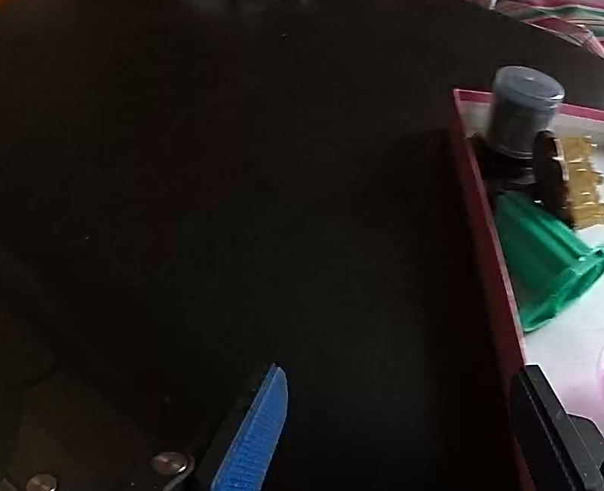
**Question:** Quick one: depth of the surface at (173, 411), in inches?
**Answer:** The surface at (173, 411) has a depth from the camera of 7.2 inches.

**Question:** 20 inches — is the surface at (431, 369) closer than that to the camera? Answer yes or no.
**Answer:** Yes

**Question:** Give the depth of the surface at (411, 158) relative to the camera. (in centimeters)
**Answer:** From where the picture was taken, the surface at (411, 158) is about 28.8 centimeters away.

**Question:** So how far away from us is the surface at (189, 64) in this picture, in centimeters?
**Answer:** The z-distance from the camera to the surface at (189, 64) is 36.9 centimeters.

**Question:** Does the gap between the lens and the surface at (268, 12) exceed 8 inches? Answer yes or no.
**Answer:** Yes

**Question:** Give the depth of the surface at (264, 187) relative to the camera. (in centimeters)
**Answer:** The surface at (264, 187) has a depth from the camera of 27.0 centimeters.

